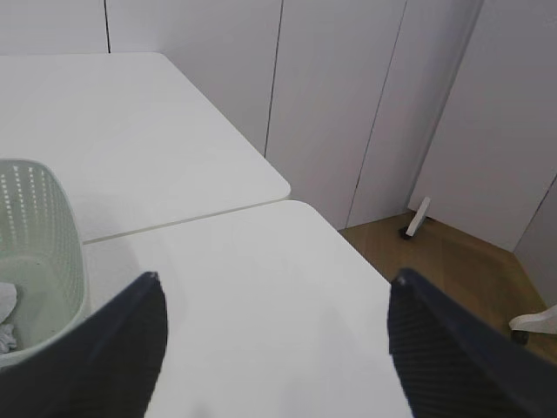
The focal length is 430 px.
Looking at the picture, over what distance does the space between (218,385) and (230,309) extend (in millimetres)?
70

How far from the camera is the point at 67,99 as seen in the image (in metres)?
0.690

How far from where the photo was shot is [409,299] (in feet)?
0.339

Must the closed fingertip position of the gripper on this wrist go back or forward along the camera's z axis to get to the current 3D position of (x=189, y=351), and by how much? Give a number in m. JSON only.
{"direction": "forward", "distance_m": 0.210}

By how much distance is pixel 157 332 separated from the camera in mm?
109

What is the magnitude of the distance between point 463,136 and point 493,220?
1.038 feet

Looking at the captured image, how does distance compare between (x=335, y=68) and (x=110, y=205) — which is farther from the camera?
(x=335, y=68)

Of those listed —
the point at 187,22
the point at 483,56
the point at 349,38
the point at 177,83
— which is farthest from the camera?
the point at 483,56

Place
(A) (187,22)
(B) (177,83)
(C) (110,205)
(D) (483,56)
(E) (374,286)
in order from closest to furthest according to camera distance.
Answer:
1. (E) (374,286)
2. (C) (110,205)
3. (B) (177,83)
4. (A) (187,22)
5. (D) (483,56)

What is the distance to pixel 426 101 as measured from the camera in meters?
1.478

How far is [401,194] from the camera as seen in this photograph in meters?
1.723

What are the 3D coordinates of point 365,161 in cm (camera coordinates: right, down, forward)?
(30.3, -10.9, 151.3)

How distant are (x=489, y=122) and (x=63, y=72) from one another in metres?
1.226

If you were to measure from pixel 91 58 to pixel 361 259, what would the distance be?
714 millimetres

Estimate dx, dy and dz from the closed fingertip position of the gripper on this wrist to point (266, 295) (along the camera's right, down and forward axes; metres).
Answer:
(-0.011, 0.068, 0.266)

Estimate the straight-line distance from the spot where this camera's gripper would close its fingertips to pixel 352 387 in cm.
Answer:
23.8

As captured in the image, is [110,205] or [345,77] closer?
[110,205]

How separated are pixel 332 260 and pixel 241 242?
0.096 m

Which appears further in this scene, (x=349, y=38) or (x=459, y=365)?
(x=349, y=38)

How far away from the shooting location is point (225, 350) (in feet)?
1.100

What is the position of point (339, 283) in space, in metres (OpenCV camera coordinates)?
(0.057, 0.088, 0.411)

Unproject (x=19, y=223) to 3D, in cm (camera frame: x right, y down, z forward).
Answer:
(-23.2, 2.8, 38.2)

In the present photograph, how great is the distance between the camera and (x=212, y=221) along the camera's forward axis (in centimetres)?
46.9

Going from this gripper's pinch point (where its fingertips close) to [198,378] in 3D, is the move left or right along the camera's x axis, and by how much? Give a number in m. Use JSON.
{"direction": "left", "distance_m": 0.058}

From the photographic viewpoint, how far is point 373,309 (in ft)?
1.267

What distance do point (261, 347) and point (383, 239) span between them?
1331 mm

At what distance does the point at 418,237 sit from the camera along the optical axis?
5.394 feet
